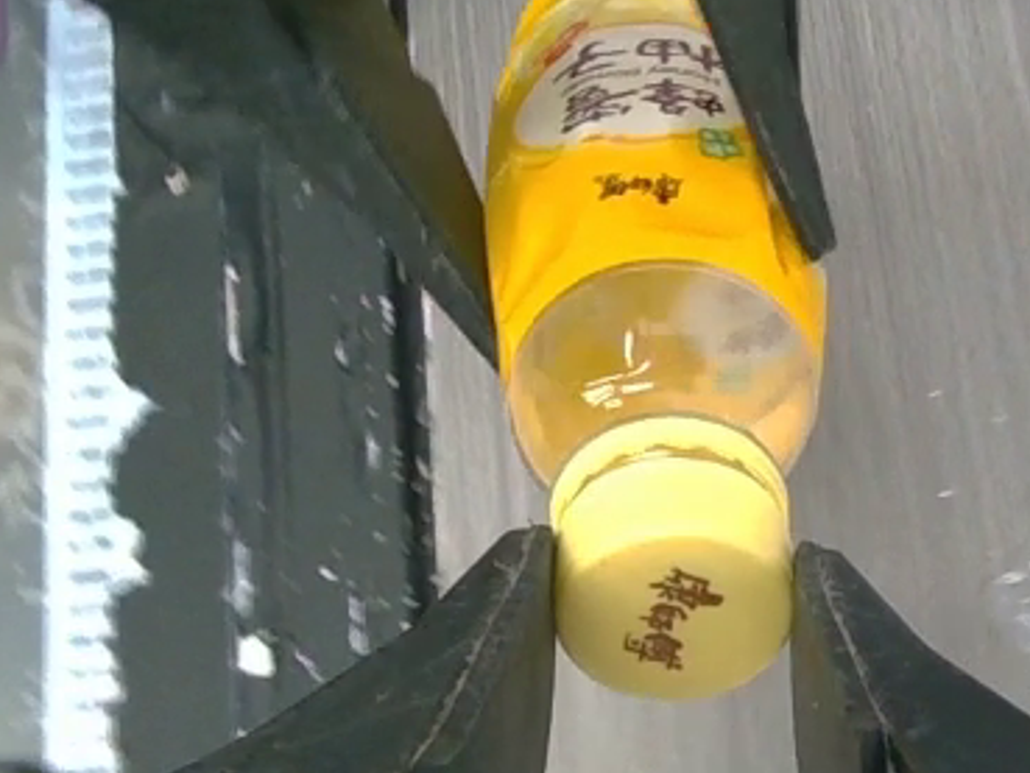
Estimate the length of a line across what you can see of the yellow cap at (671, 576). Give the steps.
Real span: about 3.5 cm
Opposite edges: (664, 416), (678, 698)
Span in pixels = sqrt((678 - 664)^2 + (698 - 416)^2) = 282 px
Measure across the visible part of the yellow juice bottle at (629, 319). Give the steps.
Real span: about 5.0 cm
Opposite edges: (497, 333), (821, 300)
Span in pixels = sqrt((821 - 497)^2 + (333 - 300)^2) = 326 px
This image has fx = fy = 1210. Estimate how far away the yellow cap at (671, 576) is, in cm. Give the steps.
Distance = focal length * real span / span in pixels = 1210 * 3.5 / 282 = 15.0 cm
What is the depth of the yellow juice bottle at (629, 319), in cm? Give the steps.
Distance = focal length * real span / span in pixels = 1210 * 5.0 / 326 = 18.6 cm
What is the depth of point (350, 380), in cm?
42.7
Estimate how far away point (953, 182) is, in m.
0.431
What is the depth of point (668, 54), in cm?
22.1
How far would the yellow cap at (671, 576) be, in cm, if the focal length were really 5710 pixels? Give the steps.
Distance = focal length * real span / span in pixels = 5710 * 3.5 / 282 = 70.9 cm
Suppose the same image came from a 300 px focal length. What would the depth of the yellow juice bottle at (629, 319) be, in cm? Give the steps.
Distance = focal length * real span / span in pixels = 300 * 5.0 / 326 = 4.6 cm
